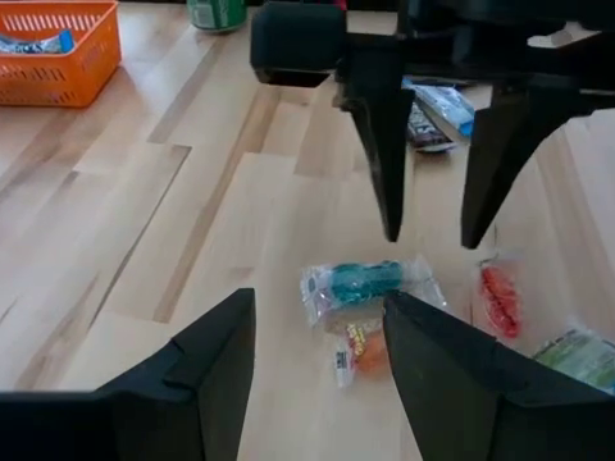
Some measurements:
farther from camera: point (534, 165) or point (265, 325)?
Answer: Point (534, 165)
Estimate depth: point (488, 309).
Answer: 229 millimeters
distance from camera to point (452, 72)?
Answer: 190 millimeters
